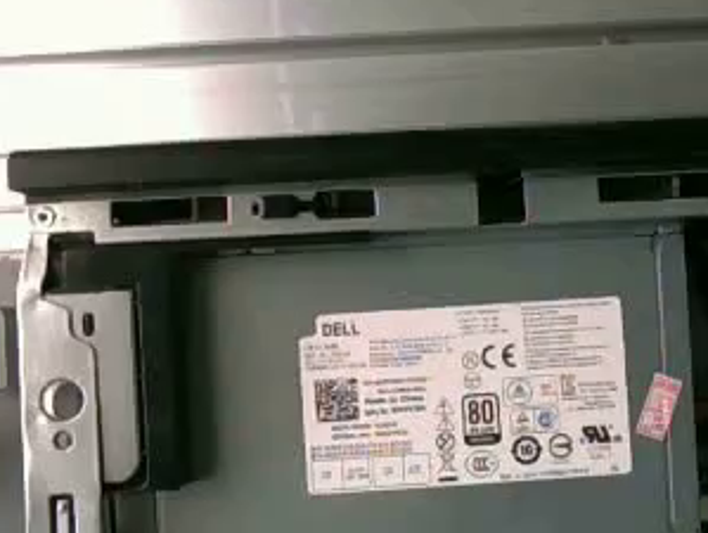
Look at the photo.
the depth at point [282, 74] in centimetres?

approximately 38.8 centimetres

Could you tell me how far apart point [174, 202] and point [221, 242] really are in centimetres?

approximately 1.4 centimetres

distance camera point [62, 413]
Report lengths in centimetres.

approximately 21.5 centimetres

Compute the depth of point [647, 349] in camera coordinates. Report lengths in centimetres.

approximately 21.8 centimetres

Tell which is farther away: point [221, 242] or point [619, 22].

point [619, 22]

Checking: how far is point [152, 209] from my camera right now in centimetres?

approximately 21.9 centimetres

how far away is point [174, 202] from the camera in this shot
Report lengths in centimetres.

approximately 21.9 centimetres

